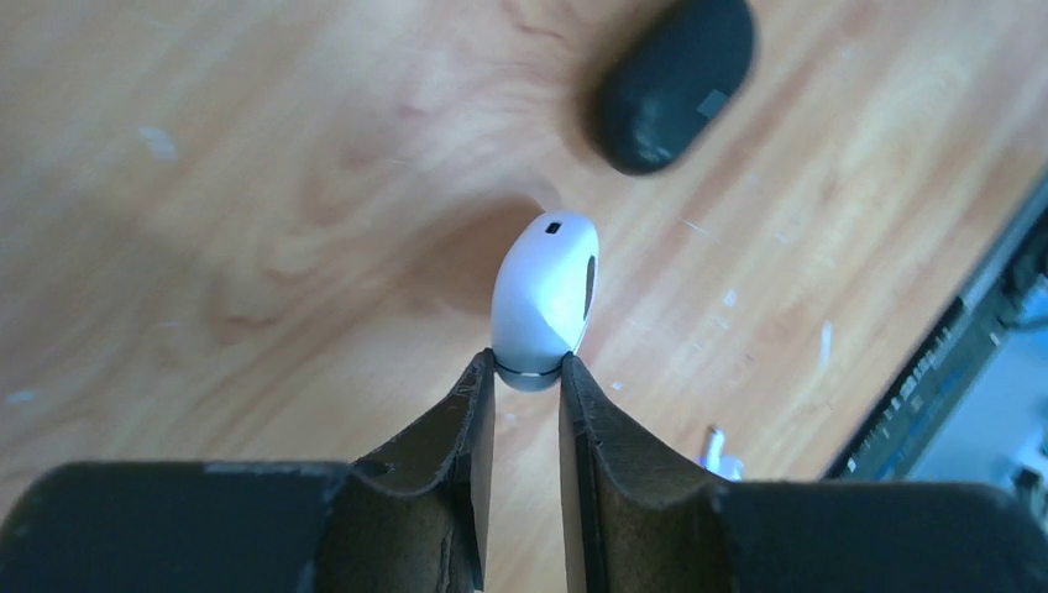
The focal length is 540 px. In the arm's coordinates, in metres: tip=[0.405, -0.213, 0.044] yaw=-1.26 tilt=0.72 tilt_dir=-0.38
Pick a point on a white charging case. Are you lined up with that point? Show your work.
White charging case: at (548, 272)
Spot straight below the gripper: (479, 322)
Error right in the picture ≈ 0.001 m
Error up in the picture ≈ 0.029 m
Picture right, in the arm's axes = (cos(yaw), sin(yaw)) = (cos(-1.26), sin(-1.26)) = (0.306, -0.952)
Picture up, in the arm's axes = (-sin(yaw), cos(yaw)) = (0.952, 0.306)
Move = error right × picture right + error up × picture up = 0.001 × (0.306, -0.952) + 0.029 × (0.952, 0.306) = (0.028, 0.008) m
New position = tip + move = (0.405, -0.213) + (0.028, 0.008) = (0.433, -0.205) m
Length of the move = √(0.028² + 0.008²) = 0.029 m
Lined up (within 0.02 m)? 0.029 ≥ 0.02, so no
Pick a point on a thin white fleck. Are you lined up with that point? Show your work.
Thin white fleck: at (158, 138)
Spot straight below the gripper: (479, 322)
Error right in the picture ≈ -0.077 m
Error up in the picture ≈ 0.061 m
Picture right, in the arm's axes = (cos(yaw), sin(yaw)) = (cos(-1.26), sin(-1.26)) = (0.306, -0.952)
Picture up, in the arm's axes = (-sin(yaw), cos(yaw)) = (0.952, 0.306)
Move = error right × picture right + error up × picture up = -0.077 × (0.306, -0.952) + 0.061 × (0.952, 0.306) = (0.035, 0.092) m
New position = tip + move = (0.405, -0.213) + (0.035, 0.092) = (0.440, -0.121) m
Length of the move = √(0.035² + 0.092²) = 0.098 m
Lined up (within 0.02 m)? 0.098 ≥ 0.02, so no
